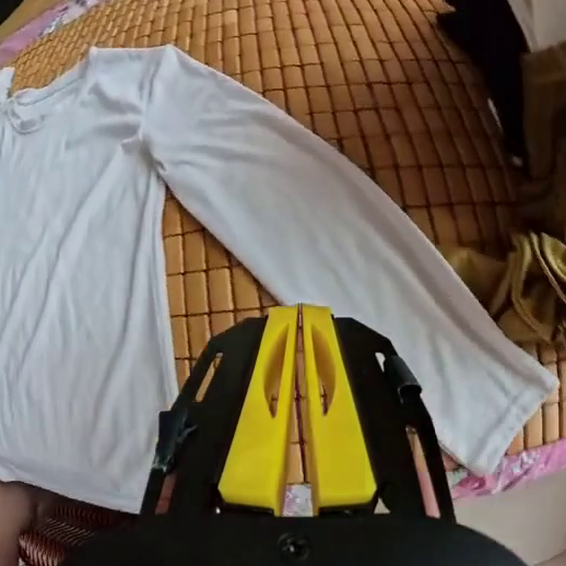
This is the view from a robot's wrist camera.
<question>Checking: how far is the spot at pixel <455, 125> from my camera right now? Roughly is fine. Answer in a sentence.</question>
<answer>From where the picture was taken, the spot at pixel <455, 125> is about 31cm away.</answer>
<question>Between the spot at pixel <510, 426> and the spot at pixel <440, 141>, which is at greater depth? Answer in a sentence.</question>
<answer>Of the spot at pixel <510, 426> and the spot at pixel <440, 141>, the one sitting further away is the spot at pixel <440, 141>.</answer>
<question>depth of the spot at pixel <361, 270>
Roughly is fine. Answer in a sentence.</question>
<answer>The depth at the spot at pixel <361, 270> is 29cm.</answer>
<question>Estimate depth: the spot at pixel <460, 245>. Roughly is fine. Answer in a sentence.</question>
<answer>The distance from the camera to the spot at pixel <460, 245> comes out to 28cm.</answer>
